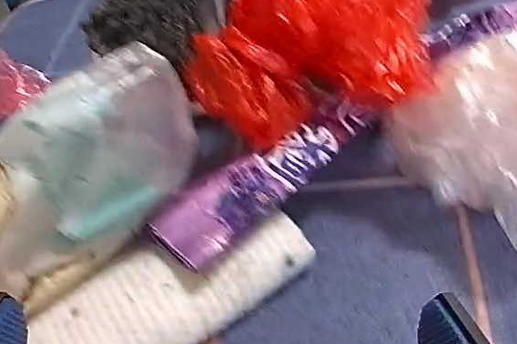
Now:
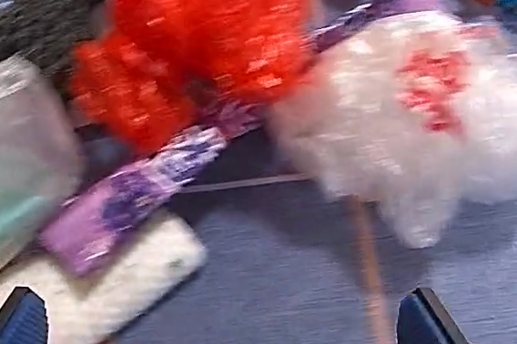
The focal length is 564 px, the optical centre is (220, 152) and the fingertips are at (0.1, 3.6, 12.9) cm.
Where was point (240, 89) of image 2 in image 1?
[361, 91]
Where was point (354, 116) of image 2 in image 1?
[473, 125]
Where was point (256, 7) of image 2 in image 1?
[379, 11]
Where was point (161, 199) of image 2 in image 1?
[279, 196]
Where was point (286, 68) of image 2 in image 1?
[407, 74]
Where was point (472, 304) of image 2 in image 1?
out of view
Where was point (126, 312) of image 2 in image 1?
[237, 308]
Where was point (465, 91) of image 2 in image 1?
out of view
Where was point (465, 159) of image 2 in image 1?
out of view
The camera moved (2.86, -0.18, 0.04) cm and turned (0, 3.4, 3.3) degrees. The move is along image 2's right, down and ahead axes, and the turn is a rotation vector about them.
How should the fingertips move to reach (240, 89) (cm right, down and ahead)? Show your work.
In image 1: (361, 91)
Lens distortion: small
With the camera's turn undone = (361, 91) rotated by (0, -3.4, -3.3) degrees = (322, 85)
Shift in x = 322 - 240 = 82 px
Pixels from centre = 322 - 220 = 102 px
Depth = (focal length × move right - pixels from centre × move ahead) / shift = (564 × 2.86 - 102 × 0.04) / 82 = (1613.04 - 4.08) / 82 = 1608.96 / 82 = 19.6 cm
Right of the camera = (x - centre x) × depth / focal length = (240 - 220) × 19.6 / 564 = 0.7 cm
Down from the camera = (y - centre y) × depth / focal length = (89 - 152) × 19.6 / 564 = -2.2 cm
From the fingertips = (right, down, depth) - fingertips = (0.7, -2.2, 19.6) - (0.1, 3.6, 12.9) = (0.6, -5.8, 6.7) cm
Between the fingers? no
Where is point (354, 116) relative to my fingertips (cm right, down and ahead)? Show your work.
In image 1: (473, 125)
Lens distortion: too large to triangulate
Depth ≈ 16.8 cm
Right of the camera = (x - centre x) × depth / focal length = (354 - 220) × 16.8 / 564 = 4.0 cm
Down from the camera = (y - centre y) × depth / focal length = (116 - 152) × 16.8 / 564 = -1.1 cm
From the fingertips = (right, down, depth) - fingertips = (4.0, -1.1, 16.8) - (0.1, 3.6, 12.9) = (3.9, -4.7, 3.9) cm
Between the fingers? no
